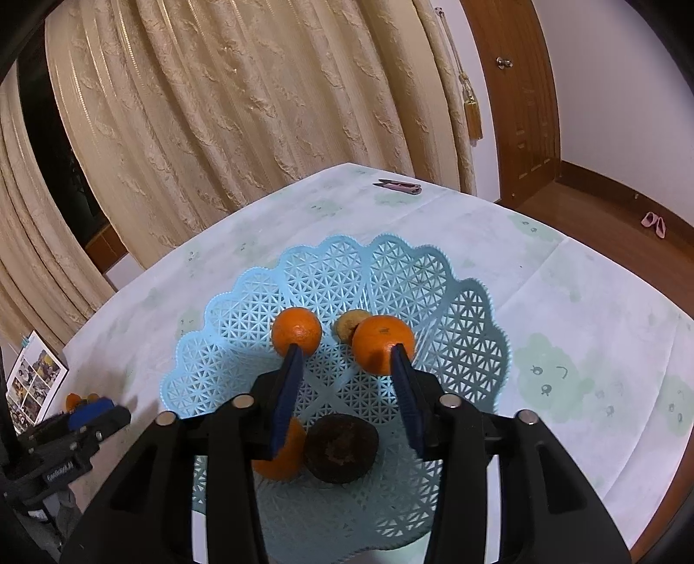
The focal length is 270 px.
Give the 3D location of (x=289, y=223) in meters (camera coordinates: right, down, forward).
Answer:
(-0.086, -0.096, 0.407)

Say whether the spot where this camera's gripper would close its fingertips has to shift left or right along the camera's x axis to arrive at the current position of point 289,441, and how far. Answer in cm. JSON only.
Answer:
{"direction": "left", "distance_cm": 3.0}

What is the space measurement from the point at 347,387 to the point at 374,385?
0.02 m

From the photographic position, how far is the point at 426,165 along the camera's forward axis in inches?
32.73

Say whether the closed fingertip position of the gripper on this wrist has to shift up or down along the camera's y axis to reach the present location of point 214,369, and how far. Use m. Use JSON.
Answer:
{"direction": "down", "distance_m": 0.029}

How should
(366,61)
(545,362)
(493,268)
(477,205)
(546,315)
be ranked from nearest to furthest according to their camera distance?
(545,362), (546,315), (493,268), (477,205), (366,61)

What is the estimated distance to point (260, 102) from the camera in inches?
20.63

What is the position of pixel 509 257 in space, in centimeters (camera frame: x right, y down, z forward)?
(14.9, -2.4, 20.8)

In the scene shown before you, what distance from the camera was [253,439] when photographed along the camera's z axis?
0.205ft

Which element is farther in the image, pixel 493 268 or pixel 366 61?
pixel 366 61

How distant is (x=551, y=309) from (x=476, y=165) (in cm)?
120.7

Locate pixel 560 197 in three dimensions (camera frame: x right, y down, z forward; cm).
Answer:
(158.6, -64.3, 140.0)

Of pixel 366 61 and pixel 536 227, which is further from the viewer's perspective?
pixel 366 61

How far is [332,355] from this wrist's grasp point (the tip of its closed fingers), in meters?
0.07

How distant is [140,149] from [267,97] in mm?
346

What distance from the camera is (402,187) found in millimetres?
376

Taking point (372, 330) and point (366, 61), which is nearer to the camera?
point (372, 330)

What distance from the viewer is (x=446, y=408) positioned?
70 mm

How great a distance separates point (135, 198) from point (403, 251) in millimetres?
758

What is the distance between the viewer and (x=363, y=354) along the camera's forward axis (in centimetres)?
15.5

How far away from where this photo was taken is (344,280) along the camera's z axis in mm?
212

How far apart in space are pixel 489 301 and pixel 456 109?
913 mm

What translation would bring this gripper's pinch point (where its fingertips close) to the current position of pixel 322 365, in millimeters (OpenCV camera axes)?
(-17, 22, 59)

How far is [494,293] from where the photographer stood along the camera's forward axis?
0.611 feet

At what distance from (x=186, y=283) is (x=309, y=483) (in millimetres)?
379

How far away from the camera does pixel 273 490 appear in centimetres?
11.8

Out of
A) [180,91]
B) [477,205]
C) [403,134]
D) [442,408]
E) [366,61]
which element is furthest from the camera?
[403,134]
